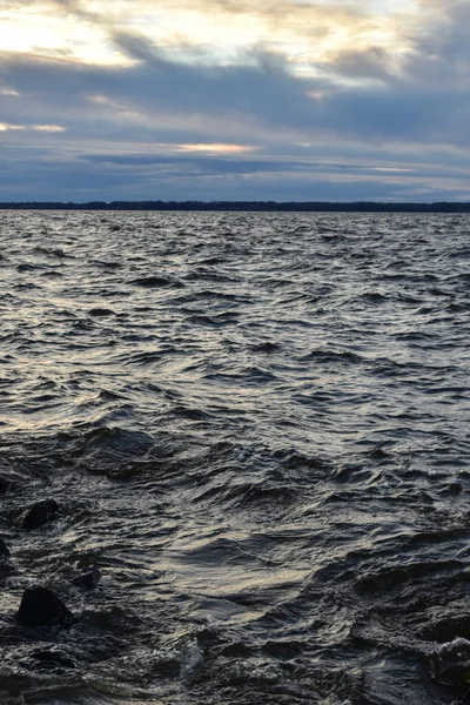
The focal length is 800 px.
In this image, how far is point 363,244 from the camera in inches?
2089

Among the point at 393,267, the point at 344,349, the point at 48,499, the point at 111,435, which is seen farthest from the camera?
the point at 393,267

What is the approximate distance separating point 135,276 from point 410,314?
12.6 metres

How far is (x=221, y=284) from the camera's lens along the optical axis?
2798 cm

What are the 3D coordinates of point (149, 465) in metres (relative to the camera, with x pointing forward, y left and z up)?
(8.93, 0.96, -1.27)

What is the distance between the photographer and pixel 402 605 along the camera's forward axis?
19.1 ft

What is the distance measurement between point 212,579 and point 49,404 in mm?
5921

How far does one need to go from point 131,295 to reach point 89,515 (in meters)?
18.2

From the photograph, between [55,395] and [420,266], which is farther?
[420,266]

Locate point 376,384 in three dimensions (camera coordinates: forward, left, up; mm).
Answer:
(13016, -2315, -528)

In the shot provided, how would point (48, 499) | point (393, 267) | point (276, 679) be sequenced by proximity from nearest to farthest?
point (276, 679)
point (48, 499)
point (393, 267)

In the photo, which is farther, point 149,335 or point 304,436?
point 149,335

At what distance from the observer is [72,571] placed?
613 cm

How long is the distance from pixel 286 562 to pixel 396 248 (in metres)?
45.6

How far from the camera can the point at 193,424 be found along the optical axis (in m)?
10.5

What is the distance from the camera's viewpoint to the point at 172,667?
16.0ft

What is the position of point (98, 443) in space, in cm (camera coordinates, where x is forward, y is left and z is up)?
(967, 166, -111)

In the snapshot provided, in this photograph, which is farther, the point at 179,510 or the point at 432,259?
the point at 432,259

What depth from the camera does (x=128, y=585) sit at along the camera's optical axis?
5988mm

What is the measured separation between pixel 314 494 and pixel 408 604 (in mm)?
2331

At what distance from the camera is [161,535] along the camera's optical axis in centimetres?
700

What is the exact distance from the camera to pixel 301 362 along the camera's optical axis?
48.9 feet

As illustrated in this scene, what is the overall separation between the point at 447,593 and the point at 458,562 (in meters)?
0.55
